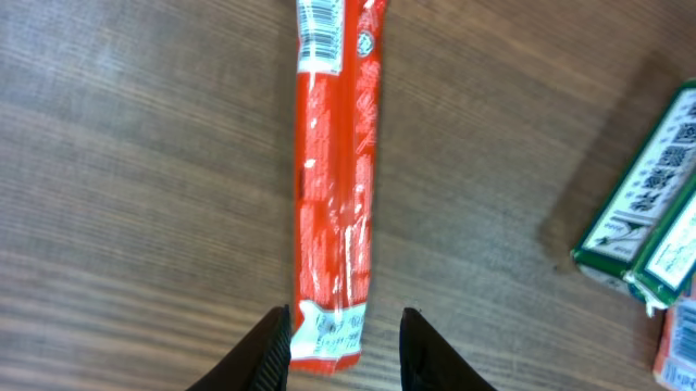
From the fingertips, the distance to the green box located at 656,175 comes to 0.15 meters.
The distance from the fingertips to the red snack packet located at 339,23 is 0.09 meters.
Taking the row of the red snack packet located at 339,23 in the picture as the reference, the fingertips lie below it.
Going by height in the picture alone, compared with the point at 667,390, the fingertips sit higher.
